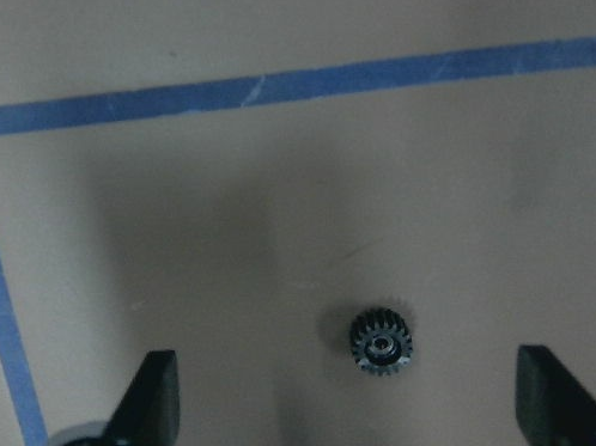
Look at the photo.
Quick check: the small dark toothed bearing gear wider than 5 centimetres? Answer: nope
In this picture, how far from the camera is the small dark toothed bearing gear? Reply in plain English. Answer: The depth is 19.9 centimetres.
